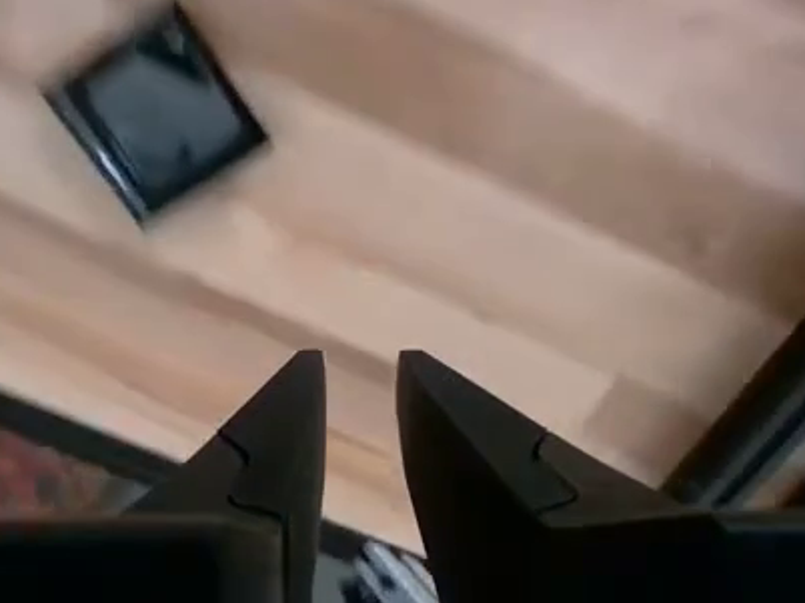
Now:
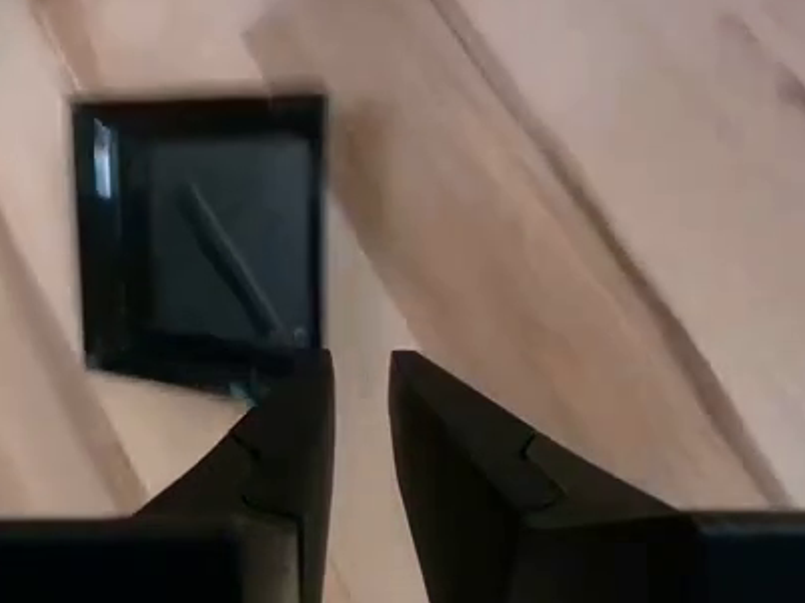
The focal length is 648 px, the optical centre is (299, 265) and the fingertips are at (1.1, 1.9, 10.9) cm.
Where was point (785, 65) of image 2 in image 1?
out of view
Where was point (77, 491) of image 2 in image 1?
[183, 333]
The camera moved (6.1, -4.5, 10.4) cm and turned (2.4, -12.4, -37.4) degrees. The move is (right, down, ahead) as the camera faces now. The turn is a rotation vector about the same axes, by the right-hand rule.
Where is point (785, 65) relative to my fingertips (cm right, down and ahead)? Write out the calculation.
Match in image 1: out of view, so can't triangulate
Depth ≈ 9.6 cm
Right of the camera = (x - centre x) × depth / focal length = (785 - 299) × 9.6 / 648 = 7.2 cm
Down from the camera = (y - centre y) × depth / focal length = (65 - 265) × 9.6 / 648 = -3.0 cm
Offset = (right, down, depth) - fingertips = (7.2, -3.0, 9.6) - (1.1, 1.9, 10.9) = (6.1, -4.9, -1.3) cm
Between the fingers? no
